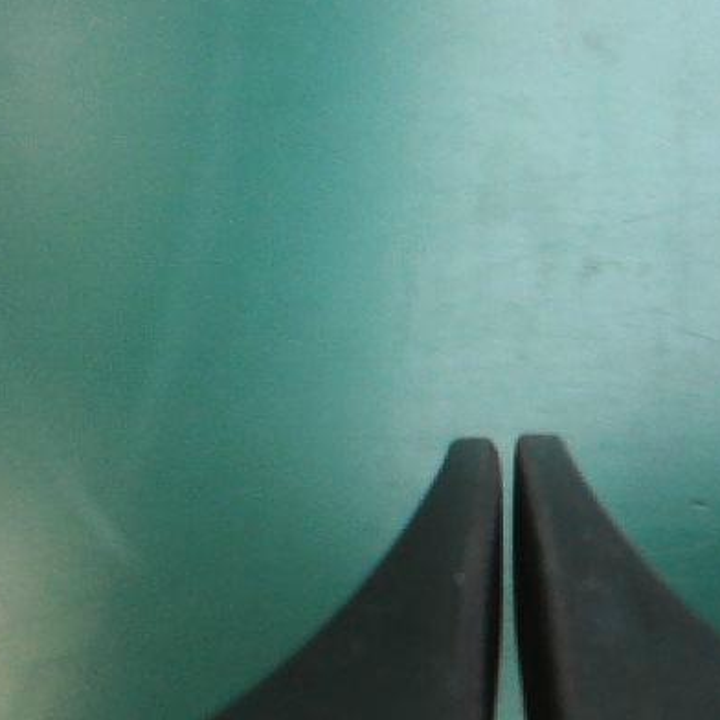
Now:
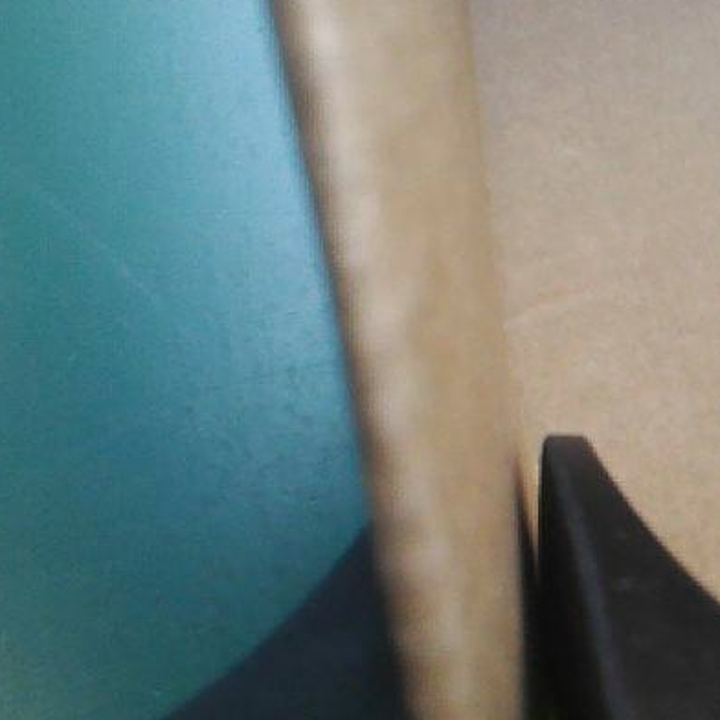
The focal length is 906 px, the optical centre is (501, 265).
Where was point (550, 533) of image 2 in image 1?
on the gripper
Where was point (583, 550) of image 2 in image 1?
on the gripper
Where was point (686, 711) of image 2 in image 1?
on the gripper
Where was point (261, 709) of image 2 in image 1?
on the gripper
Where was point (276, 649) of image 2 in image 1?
on the gripper
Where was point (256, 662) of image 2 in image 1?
on the gripper
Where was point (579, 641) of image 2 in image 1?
on the gripper
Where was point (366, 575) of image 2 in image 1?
on the gripper
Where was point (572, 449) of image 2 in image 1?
on the gripper
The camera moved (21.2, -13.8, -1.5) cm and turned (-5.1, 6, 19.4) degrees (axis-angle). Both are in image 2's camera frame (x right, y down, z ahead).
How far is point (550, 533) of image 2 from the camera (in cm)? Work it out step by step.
Same point in image 1: it moves with the camera, so can't triangulate
Depth by eye ≈ 10.0 cm
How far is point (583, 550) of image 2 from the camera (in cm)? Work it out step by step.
Same point in image 1: it moves with the camera, so can't triangulate
Depth by eye ≈ 8.7 cm
